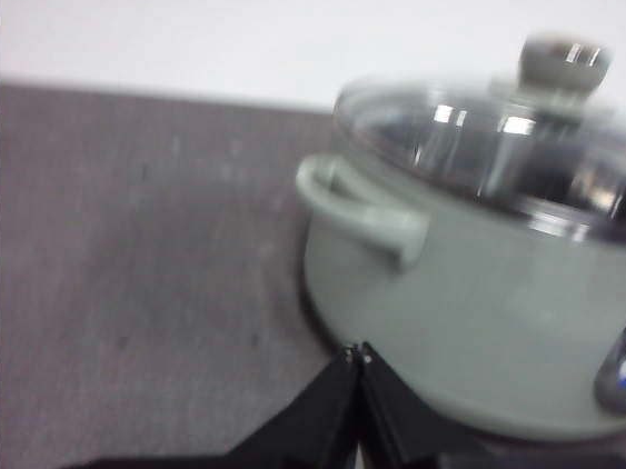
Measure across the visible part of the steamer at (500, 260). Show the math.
Real size ≈ 18.9 cm
Edge pixels: (500, 81), (500, 435)
Apparent size = 435 − 81 = 354 px
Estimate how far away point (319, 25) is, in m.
0.722
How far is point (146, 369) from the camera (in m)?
0.276
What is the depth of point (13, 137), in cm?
48.6
